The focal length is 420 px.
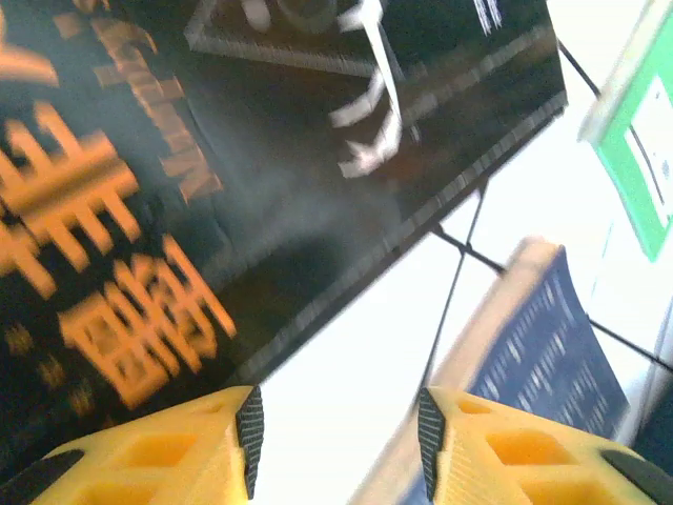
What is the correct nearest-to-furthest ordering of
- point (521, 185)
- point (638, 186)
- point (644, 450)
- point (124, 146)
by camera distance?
point (124, 146) < point (521, 185) < point (638, 186) < point (644, 450)

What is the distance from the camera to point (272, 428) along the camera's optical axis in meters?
0.12

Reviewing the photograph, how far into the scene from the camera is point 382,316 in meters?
0.14

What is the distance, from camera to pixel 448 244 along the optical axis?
0.493ft

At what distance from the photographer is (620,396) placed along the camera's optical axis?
219 mm

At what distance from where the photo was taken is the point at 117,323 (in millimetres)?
82

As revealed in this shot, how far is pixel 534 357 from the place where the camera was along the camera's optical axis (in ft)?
0.55

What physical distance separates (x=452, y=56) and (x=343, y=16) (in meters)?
0.04

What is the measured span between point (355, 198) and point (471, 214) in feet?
0.21

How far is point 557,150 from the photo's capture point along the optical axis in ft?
0.60

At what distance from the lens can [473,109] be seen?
0.429 ft

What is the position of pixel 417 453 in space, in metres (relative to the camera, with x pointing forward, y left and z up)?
(0.141, -0.028, -0.068)

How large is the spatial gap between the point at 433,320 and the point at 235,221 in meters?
0.09

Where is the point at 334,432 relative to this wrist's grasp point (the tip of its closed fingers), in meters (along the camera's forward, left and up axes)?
(0.037, 0.001, -0.022)

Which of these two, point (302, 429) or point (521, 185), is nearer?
point (302, 429)

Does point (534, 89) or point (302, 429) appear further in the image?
point (534, 89)

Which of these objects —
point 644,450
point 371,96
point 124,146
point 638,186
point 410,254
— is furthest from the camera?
point 644,450

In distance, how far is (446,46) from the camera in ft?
0.40

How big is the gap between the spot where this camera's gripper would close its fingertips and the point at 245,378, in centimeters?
2.3

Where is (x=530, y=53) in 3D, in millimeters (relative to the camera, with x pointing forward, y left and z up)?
(144, -68, 70)

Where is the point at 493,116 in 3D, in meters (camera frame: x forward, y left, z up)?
(0.136, -0.053, 0.046)

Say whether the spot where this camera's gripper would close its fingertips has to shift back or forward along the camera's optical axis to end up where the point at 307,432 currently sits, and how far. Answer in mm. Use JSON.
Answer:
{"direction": "forward", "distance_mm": 32}

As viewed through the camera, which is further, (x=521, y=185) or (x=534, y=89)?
(x=521, y=185)

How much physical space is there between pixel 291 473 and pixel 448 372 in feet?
0.22

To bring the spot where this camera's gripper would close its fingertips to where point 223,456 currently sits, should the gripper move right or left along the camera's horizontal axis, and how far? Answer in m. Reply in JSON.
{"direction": "left", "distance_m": 0.019}

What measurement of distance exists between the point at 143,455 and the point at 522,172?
16.3 cm

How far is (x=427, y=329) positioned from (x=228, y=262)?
0.274ft
